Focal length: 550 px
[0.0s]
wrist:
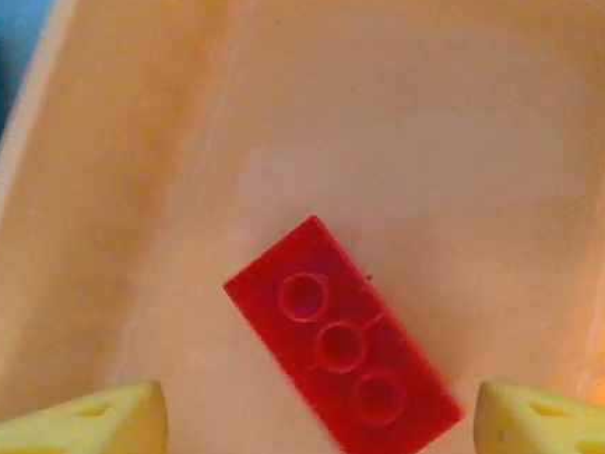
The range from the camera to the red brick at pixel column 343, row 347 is 14.5 cm.
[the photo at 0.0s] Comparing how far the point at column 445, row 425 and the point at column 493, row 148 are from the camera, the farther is the point at column 493, row 148.
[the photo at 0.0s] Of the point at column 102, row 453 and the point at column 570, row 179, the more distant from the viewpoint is the point at column 570, row 179.
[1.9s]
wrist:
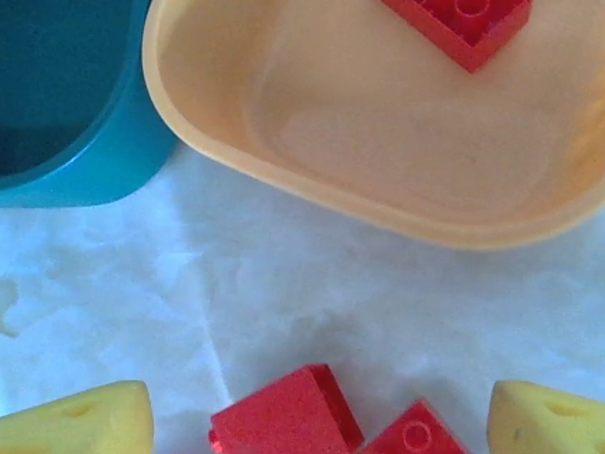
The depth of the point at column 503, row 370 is 19.6 cm.
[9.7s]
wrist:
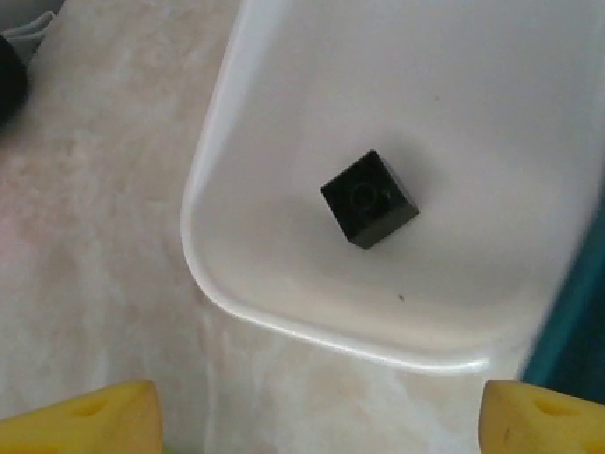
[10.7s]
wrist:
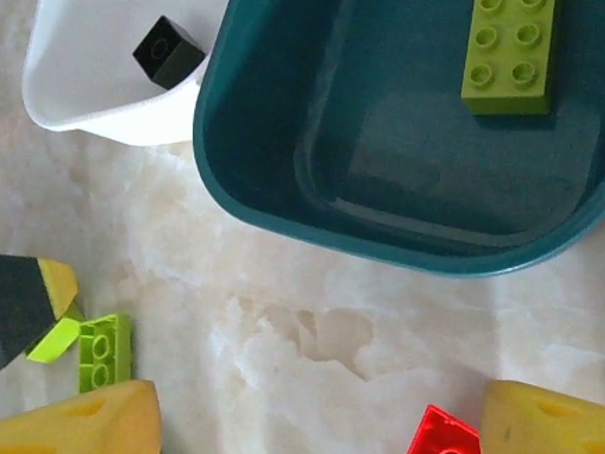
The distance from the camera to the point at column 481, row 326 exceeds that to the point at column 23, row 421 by 13.9 cm.
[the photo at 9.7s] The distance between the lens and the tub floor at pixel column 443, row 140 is 25.7 cm.
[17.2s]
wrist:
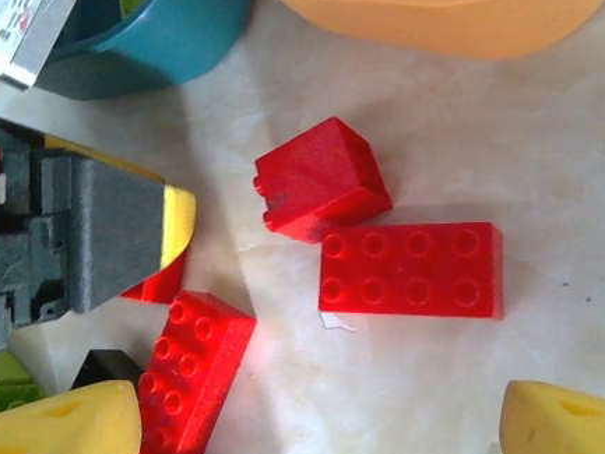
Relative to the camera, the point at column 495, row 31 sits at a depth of 17.2 cm.
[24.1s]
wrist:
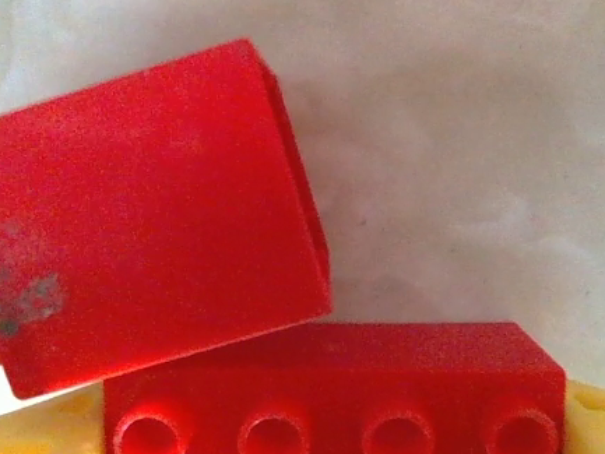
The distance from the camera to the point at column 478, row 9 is 8.5 cm.
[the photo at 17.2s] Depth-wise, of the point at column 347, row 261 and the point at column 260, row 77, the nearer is the point at column 347, row 261.
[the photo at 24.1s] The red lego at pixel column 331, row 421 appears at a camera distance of 7.1 cm.
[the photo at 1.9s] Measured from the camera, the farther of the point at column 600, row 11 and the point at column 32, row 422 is the point at column 600, row 11.
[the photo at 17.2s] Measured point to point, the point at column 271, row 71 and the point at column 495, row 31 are 11.9 cm apart.
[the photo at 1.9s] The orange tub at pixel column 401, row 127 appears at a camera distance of 22.1 cm.
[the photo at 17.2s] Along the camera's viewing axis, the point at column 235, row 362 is 23.6 cm out.
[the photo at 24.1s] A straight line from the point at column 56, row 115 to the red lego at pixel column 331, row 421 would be 4.9 cm long.
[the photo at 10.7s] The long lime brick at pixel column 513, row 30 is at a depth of 20.8 cm.
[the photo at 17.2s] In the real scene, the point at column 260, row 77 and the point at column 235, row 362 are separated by 13.3 cm, point to point.
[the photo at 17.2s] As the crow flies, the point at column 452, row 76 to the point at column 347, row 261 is 8.7 cm.
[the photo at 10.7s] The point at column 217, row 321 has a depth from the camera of 28.6 cm.
